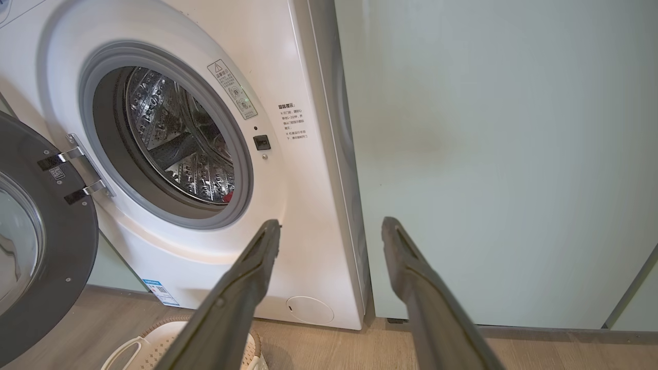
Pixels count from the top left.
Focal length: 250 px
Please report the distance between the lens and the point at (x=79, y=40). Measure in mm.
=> The camera is 348 millimeters from the point at (x=79, y=40).
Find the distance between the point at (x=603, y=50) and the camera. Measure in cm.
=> The depth is 23.3 centimeters.
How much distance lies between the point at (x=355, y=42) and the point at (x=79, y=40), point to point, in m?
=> Around 0.407 meters.
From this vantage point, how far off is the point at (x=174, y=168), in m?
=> About 0.680 meters from the camera.
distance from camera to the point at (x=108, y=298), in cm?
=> Around 87.7 centimeters.
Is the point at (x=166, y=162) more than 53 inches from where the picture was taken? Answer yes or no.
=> No
